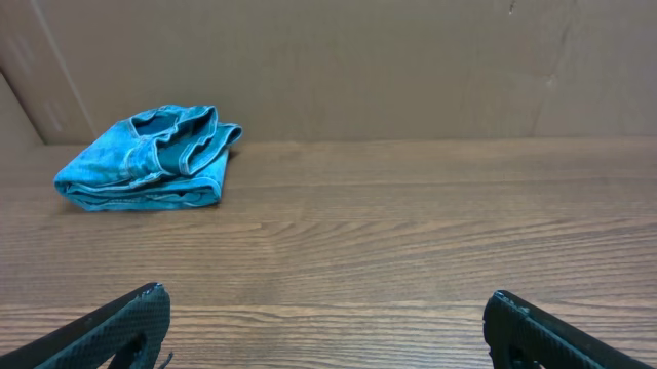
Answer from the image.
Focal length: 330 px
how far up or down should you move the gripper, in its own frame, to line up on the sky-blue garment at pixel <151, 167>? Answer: down by 8.4 centimetres
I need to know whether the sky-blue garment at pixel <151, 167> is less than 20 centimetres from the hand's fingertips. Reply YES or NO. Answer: NO
